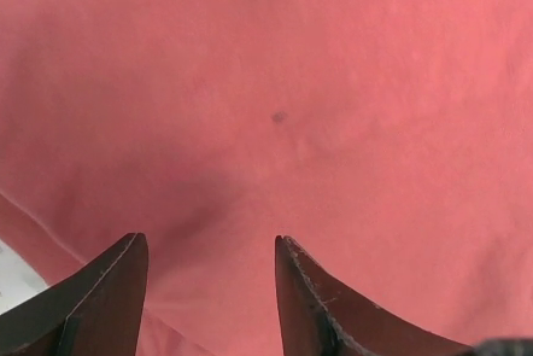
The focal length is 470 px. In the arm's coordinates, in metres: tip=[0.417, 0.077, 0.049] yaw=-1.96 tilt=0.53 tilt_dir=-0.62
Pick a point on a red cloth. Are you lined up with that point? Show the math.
Red cloth: pixel (361, 65)
Spot straight below the gripper: (202, 208)
Offset right in the image ≈ 0.060 m
Offset up in the image ≈ 0.051 m
Image right, in the arm's axes = (cos(yaw), sin(yaw)) = (cos(-1.96), sin(-1.96)) = (-0.379, -0.925)
Image up, in the arm's axes = (-sin(yaw), cos(yaw)) = (0.925, -0.379)
Move = offset right × image right + offset up × image up = 0.060 × (-0.379, -0.925) + 0.051 × (0.925, -0.379) = (0.024, -0.075) m
New position = tip + move = (0.417, 0.077) + (0.024, -0.075) = (0.441, 0.002) m
Length of the move = √(0.024² + (-0.075)²) = 0.079 m
Lined up (within 0.02 m)? 0.079 ≥ 0.02, so no
